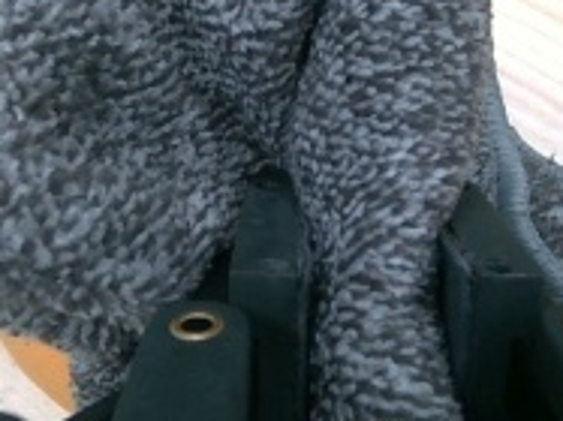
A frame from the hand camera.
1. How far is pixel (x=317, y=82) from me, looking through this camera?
around 8.7 centimetres
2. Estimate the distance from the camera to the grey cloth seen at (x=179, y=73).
around 9.0 centimetres
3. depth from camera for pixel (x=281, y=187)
around 9.6 centimetres
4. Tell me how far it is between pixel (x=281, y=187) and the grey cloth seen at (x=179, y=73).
around 2.2 centimetres
